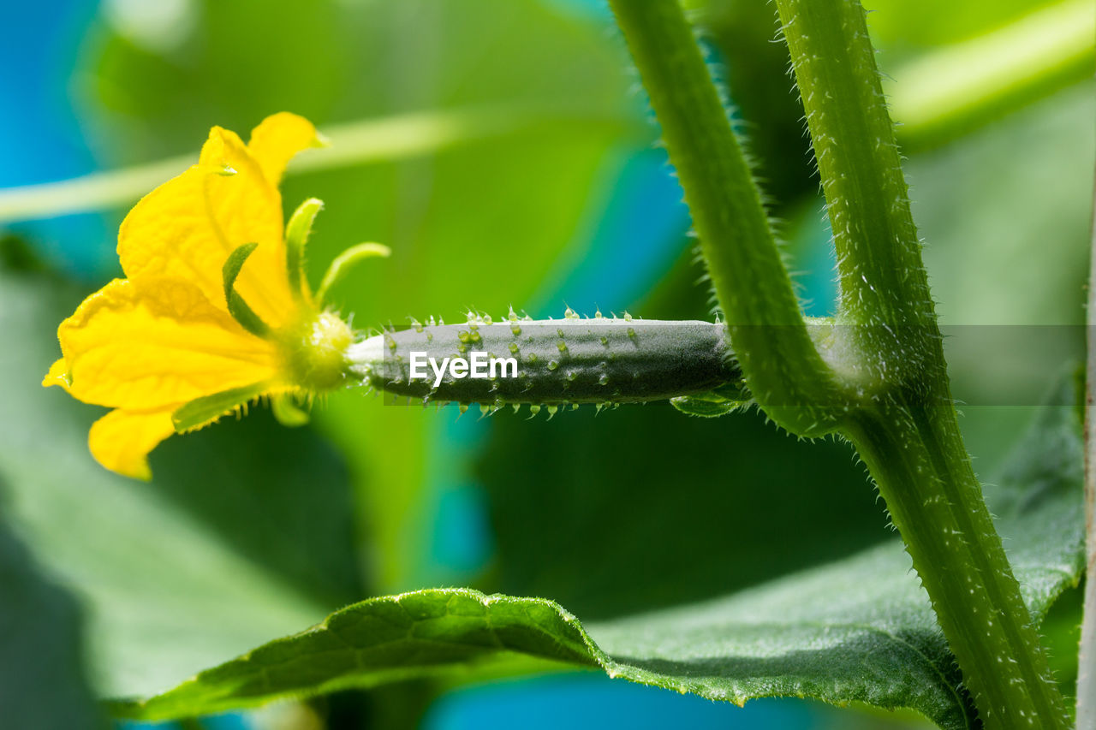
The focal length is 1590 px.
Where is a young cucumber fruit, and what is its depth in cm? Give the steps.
Position in the image: (556, 362)
Edges: (348, 355), (736, 365)
Apparent size = √((736 - 348)² + (365 - 355)²) = 388 px
Physical size ≈ 3.5 cm
Depth = focal length · physical size / apparent size = 1590 · 3.5 / 388 = 14.3 cm
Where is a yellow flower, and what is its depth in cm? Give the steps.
Position in the image: (204, 304)
Edges: (109, 468), (312, 126)
Apparent size = √((312 - 109)² + (468 - 126)²) = 398 px
Physical size ≈ 4.0 cm
Depth = focal length · physical size / apparent size = 1590 · 4.0 / 398 = 16.0 cm
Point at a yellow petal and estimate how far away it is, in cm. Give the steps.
Position in the image: (157, 347)
Edges: (61, 341), (275, 352)
Apparent size = √((275 - 61)² + (352 - 341)²) = 214 px
Physical size ≈ 2.1 cm
Depth = focal length · physical size / apparent size = 1590 · 2.1 / 214 = 15.6 cm
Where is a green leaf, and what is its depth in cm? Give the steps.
Position in the image: (693, 643)
Edges: (114, 709), (1081, 563)
Apparent size = √((1081 - 114)² + (709 - 563)²) = 978 px
Physical size ≈ 10.4 cm
Depth = focal length · physical size / apparent size = 1590 · 10.4 / 978 = 16.9 cm
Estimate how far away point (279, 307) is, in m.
0.163
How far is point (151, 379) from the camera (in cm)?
15.8
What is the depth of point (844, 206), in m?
0.142
